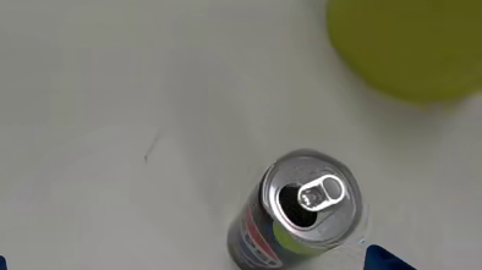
The estimated width of the can at pixel (299, 205) is five centimetres.
